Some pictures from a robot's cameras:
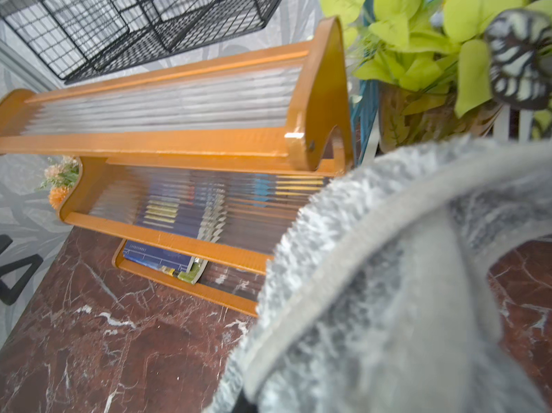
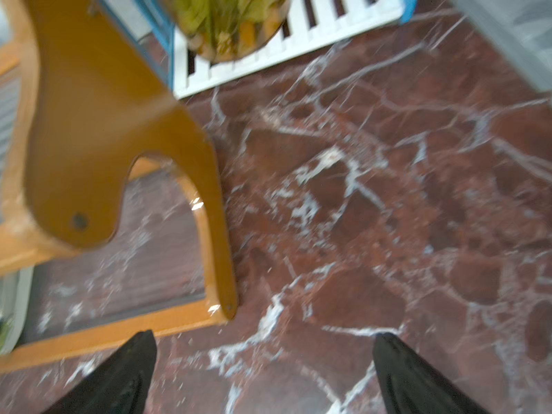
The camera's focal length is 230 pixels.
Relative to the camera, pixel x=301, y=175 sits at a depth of 0.243 m.
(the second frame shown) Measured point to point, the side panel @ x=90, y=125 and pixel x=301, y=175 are 0.178 m apart.
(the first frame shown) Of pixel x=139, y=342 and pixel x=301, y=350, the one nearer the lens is pixel x=301, y=350.
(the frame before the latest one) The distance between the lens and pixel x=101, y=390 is 0.428 m.
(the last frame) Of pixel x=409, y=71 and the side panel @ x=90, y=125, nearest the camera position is the side panel @ x=90, y=125.
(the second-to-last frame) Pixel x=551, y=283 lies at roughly 0.283 m from the camera.
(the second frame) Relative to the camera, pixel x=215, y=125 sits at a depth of 0.287 m.
